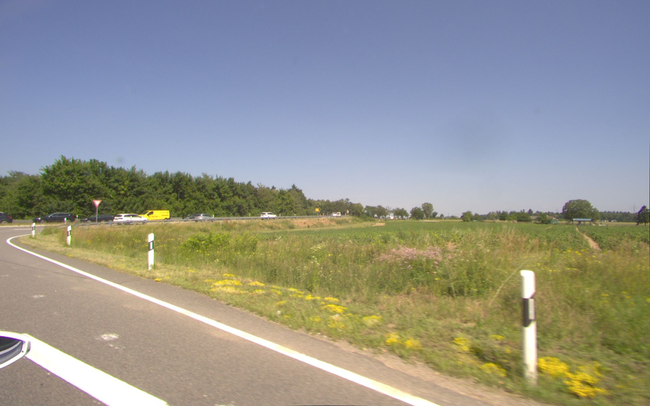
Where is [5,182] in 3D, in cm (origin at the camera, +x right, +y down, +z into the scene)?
(-6790, -545, 7056)

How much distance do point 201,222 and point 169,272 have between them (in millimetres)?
45771

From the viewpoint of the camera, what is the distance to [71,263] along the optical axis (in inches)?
393

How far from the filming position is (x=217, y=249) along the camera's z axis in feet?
45.0

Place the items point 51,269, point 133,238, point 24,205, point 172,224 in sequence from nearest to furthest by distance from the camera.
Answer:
point 51,269 → point 133,238 → point 172,224 → point 24,205

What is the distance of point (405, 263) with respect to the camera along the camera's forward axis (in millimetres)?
8400

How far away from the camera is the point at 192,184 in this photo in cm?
7355

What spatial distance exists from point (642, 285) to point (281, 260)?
25.1 ft

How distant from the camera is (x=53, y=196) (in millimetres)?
52747

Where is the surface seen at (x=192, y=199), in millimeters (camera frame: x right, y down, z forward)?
(-28770, -1996, 72129)

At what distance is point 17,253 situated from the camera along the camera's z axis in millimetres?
12210

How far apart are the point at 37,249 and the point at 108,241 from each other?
136 inches

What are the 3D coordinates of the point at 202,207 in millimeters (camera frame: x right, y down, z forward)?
(-26826, -325, 72327)

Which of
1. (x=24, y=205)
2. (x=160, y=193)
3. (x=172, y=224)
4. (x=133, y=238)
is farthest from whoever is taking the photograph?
(x=160, y=193)

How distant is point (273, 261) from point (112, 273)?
4.09 meters

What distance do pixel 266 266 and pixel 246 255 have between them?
1.25 meters

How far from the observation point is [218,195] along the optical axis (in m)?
77.5

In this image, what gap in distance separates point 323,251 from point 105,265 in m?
6.45

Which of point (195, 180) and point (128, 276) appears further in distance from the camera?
point (195, 180)

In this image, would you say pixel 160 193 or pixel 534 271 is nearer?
pixel 534 271

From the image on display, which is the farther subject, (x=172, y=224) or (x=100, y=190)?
(x=100, y=190)

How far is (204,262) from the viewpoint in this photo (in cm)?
1092

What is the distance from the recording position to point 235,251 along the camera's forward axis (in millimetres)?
12380
